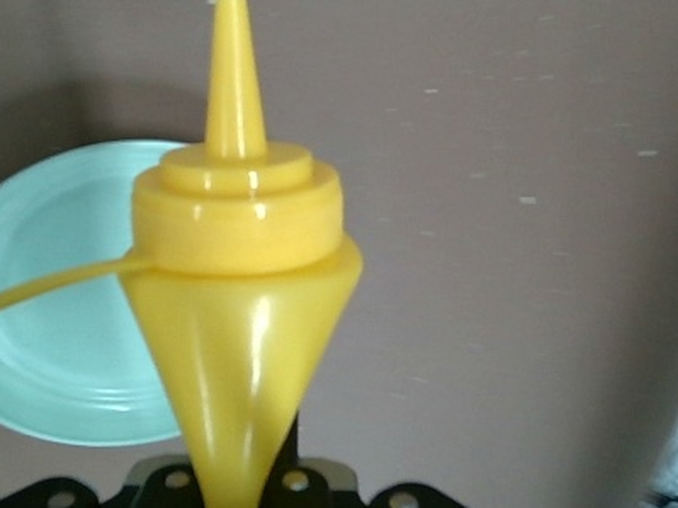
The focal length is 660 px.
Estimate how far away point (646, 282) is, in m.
0.506
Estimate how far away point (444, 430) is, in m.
0.523
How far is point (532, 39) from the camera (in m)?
0.360
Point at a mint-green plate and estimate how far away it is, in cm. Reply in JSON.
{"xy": [55, 367], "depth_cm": 36.4}
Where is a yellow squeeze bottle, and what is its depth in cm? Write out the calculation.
Pixel: (240, 291)
Edge pixels: (140, 322), (360, 258)
Size in the image = √((360 − 140)² + (322 − 258)²) = 229 px
Actual size ≈ 4.0 cm
Distance from the camera = focal length × actual size / size in the image = 660 × 4.0 / 229 = 11.5 cm
